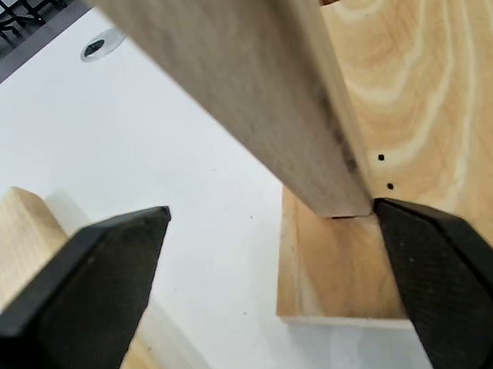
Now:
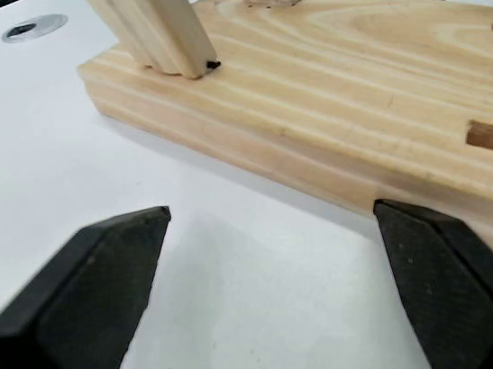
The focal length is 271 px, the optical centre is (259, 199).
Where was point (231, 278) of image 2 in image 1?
[277, 239]
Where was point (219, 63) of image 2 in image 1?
moved
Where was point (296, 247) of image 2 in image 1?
hidden
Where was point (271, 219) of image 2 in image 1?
hidden
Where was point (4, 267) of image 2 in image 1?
hidden
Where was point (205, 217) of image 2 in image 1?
[254, 192]
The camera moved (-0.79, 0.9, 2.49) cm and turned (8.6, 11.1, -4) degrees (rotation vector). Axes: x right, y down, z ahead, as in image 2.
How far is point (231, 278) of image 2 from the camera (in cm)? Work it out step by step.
Same point in image 1: (277, 239)
Lens distortion: small
Without the rotation = (277, 239) rotated by (-8.6, -11.1, 4) degrees = (219, 282)
Parallax in x = 219 - 231 = -12 px
Pixels from centre = 219 - 259 = -40 px
Depth = (focal length · move right - pixels from centre · move ahead) / parallax = (271 · (-0.79) - (-40) · 2.49) / (-12) = (-214.09 - (-99.6)) / (-12) = -114.49 / (-12) = 9.5 cm
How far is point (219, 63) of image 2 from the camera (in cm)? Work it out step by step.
Same point in image 1: it moved, so can't triangulate
Estimated depth ≈ 13.9 cm
